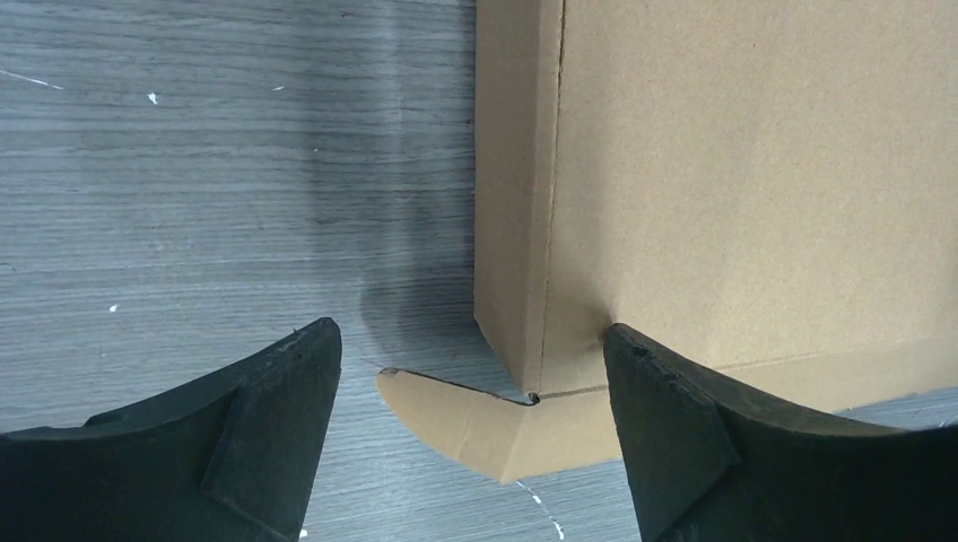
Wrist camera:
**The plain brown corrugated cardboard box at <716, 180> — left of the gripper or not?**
no

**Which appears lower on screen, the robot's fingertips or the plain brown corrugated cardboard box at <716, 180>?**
the robot's fingertips

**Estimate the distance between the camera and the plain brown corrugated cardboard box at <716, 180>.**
140 millimeters

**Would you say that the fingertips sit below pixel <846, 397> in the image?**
no

